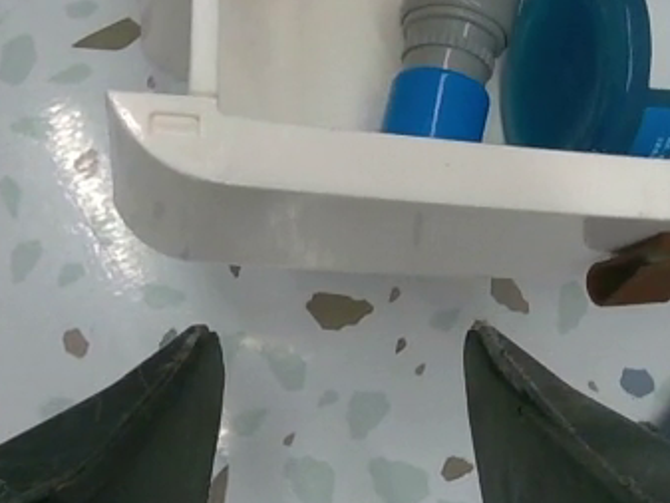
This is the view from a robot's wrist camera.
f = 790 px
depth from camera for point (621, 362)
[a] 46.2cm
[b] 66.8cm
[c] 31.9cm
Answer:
[c]
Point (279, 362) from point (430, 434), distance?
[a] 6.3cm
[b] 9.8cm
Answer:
[a]
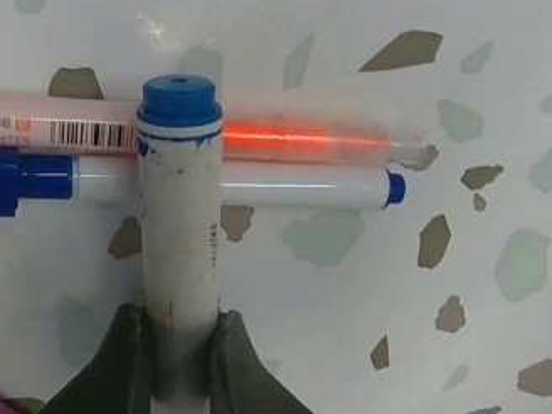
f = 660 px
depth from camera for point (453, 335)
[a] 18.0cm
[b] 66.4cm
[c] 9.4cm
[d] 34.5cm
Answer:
[a]
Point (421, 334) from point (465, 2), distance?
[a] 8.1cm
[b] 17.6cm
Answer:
[a]
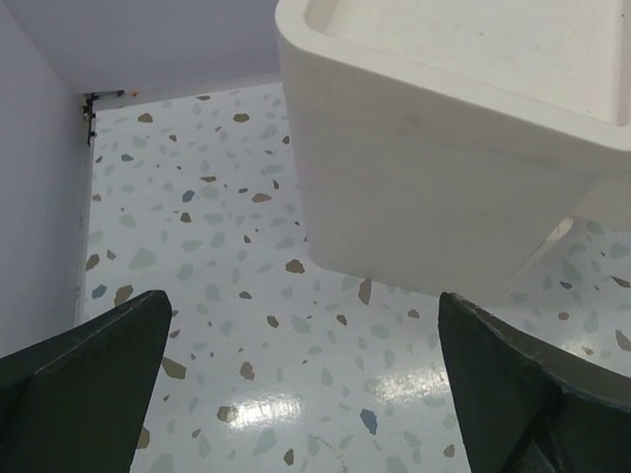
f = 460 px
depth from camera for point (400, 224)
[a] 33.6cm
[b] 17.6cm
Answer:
[a]
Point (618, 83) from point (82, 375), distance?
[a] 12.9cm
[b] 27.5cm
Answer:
[b]
